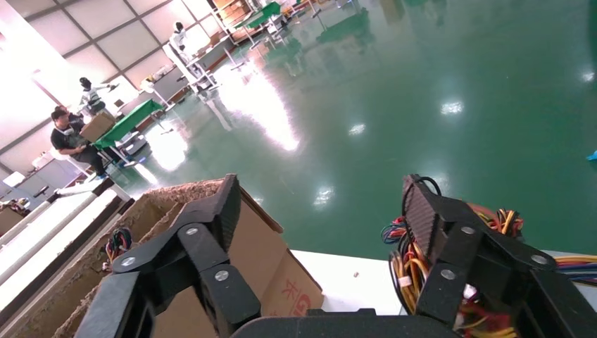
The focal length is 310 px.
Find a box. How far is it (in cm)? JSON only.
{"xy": [102, 122], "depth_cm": 492.1}
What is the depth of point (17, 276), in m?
0.986
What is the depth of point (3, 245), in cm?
129.5
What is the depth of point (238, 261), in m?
0.383
